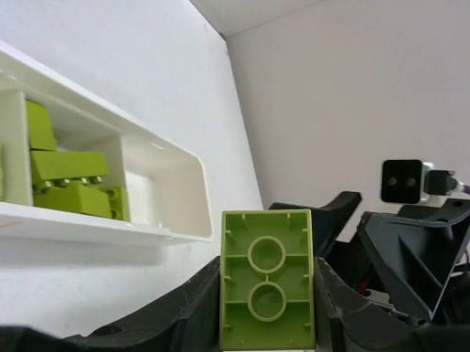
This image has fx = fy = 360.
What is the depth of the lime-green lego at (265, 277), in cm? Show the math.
Actual size ≈ 4.9 cm
Endpoints: (264, 211), (267, 349)
Size in pixels = √((267 - 264)² + (349 - 211)²) = 138 px
Depth = focal length · actual size / size in pixels = 360 · 4.9 / 138 = 12.8 cm
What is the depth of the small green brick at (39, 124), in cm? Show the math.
Actual size ≈ 1.5 cm
Endpoints: (27, 126), (51, 124)
Size in pixels = √((51 - 27)² + (126 - 124)²) = 24 px
Depth = focal length · actual size / size in pixels = 360 · 1.5 / 24 = 22.5 cm
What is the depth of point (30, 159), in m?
0.223
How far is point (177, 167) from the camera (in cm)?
39.5
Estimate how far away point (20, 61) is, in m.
0.200
